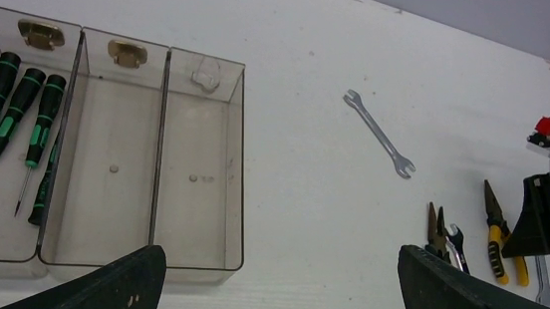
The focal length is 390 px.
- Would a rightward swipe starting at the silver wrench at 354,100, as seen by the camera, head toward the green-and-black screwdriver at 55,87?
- no
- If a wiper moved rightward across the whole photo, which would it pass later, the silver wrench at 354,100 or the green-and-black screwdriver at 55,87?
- the silver wrench
